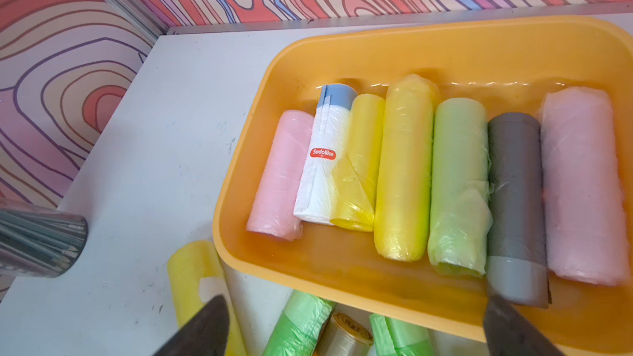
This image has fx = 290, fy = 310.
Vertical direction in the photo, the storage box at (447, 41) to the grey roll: down.
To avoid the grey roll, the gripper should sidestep left.
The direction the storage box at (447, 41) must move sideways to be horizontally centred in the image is left.
